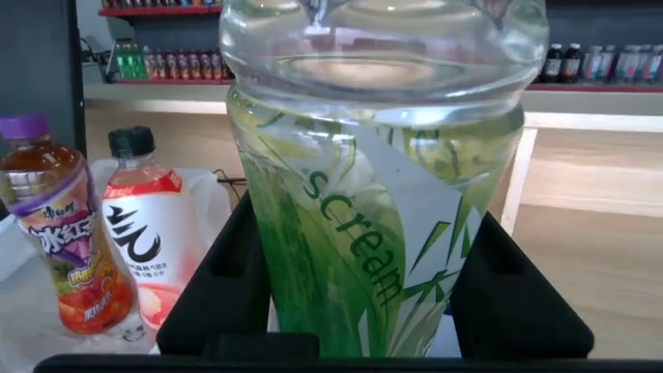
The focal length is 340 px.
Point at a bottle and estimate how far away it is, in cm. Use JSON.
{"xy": [49, 197], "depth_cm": 27.9}
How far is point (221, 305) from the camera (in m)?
0.071
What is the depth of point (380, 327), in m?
0.084
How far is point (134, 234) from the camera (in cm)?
25.1
